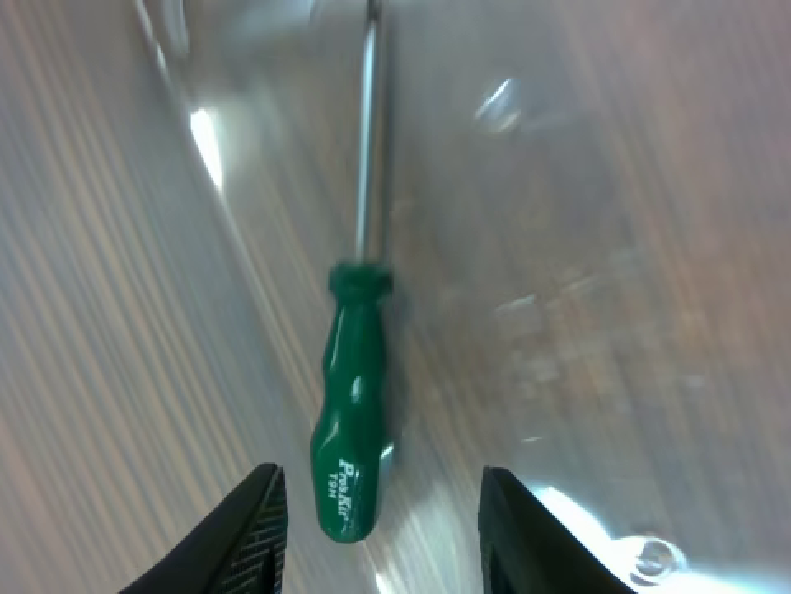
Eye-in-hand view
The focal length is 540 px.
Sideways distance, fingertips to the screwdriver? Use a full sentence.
The horizontal offset in the image from the tool tip to the screwdriver is 0.008 m to the left.
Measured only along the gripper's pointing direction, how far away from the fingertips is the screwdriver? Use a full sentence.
Along where the gripper points, the separation between its tips and the screwdriver is 0.033 m.
